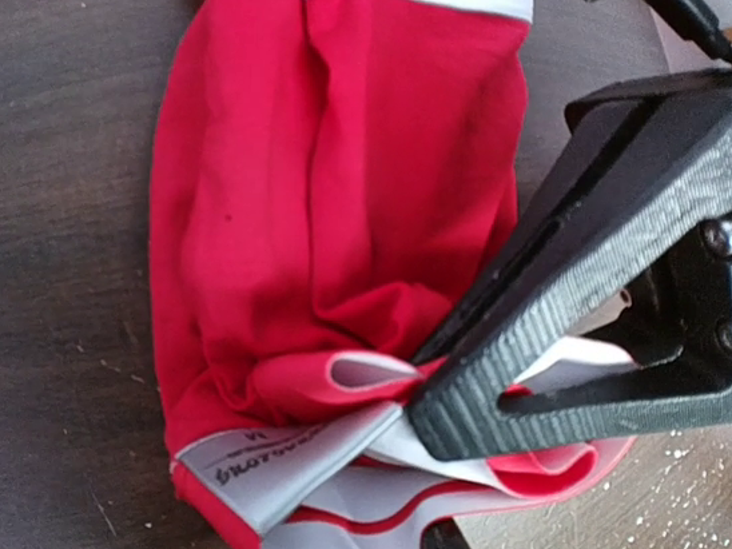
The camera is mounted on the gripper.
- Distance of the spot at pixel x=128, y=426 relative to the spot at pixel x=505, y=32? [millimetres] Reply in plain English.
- Around 150 millimetres, point to point.
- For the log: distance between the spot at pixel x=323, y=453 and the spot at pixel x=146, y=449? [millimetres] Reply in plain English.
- I'd say 56 millimetres.
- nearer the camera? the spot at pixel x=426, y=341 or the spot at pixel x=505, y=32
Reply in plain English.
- It looks like the spot at pixel x=426, y=341 is nearer.
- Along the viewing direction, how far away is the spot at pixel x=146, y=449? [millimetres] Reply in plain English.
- 97 millimetres, roughly.
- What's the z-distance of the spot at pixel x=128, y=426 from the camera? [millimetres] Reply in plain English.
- I'd say 96 millimetres.
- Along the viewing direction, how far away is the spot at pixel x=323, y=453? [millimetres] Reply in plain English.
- Its depth is about 72 millimetres.
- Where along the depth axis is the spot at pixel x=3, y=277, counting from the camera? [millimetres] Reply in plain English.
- 87 millimetres, roughly.
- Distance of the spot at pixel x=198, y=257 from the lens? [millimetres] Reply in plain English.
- I'd say 87 millimetres.
